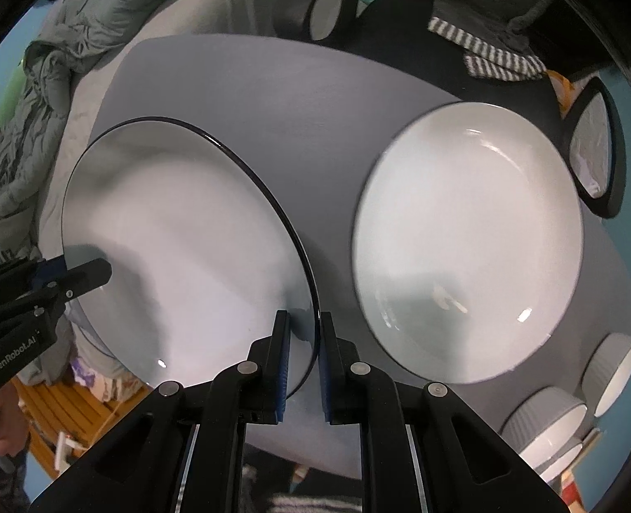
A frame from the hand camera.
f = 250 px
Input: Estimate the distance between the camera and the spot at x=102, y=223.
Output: 4.7 inches
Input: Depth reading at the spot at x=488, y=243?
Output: 5.2 inches
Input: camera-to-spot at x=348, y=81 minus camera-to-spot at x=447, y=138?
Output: 1.1 inches
